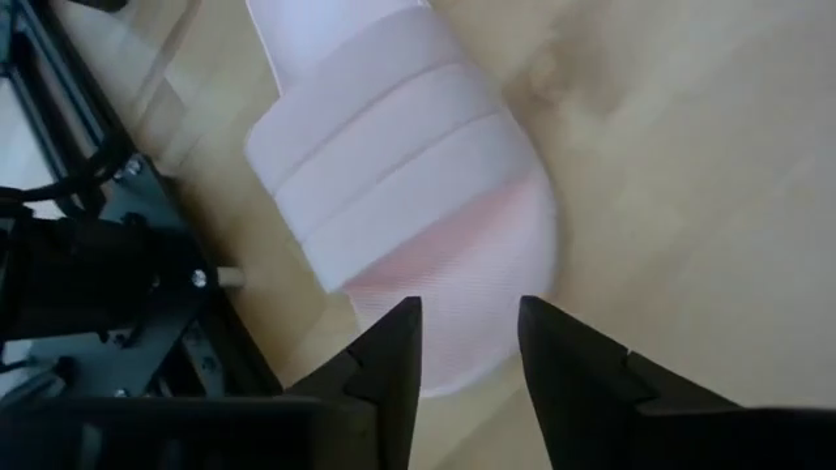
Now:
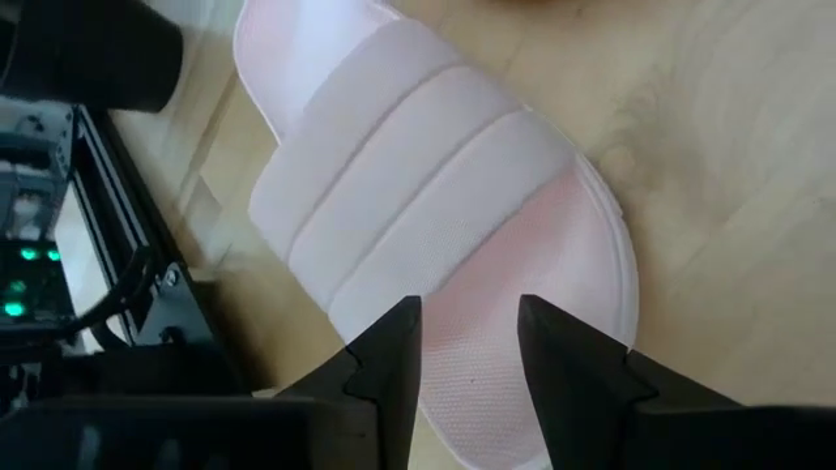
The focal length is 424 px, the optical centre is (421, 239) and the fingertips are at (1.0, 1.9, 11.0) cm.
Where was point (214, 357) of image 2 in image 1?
[180, 237]
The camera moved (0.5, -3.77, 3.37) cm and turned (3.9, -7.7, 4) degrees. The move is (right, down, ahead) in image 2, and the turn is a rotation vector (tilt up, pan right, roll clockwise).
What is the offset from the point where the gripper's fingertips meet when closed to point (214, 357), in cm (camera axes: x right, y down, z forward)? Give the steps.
Same point in image 1: (180, 237)
Lens distortion: small
Corrected for the turn = (180, 237) rotated by (-3.9, 7.7, -4) degrees = (251, 279)
Disparity in y = 279 - 357 = -78 px
Pixels from centre = 279 - 239 = 40 px
Depth = (focal length * move down - pixels from centre * move ahead) / disparity = (424 * (-3.77) - 40 * 3.37) / (-78) = (-1598.48 - 134.8) / (-78) = -1733.28 / (-78) = 22.2 cm
Right of the camera = (x - centre x) * depth / focal length = (214 - 421) * 22.2 / 424 = -10.8 cm
Down from the camera = (y - centre y) * depth / focal length = (357 - 239) * 22.2 / 424 = 6.2 cm
Offset = (right, down, depth) - fingertips = (-10.8, 6.2, 22.2) - (1.0, 1.9, 11.0) = (-11.8, 4.3, 11.2) cm
If I closed now, would that point be between the fingertips? no
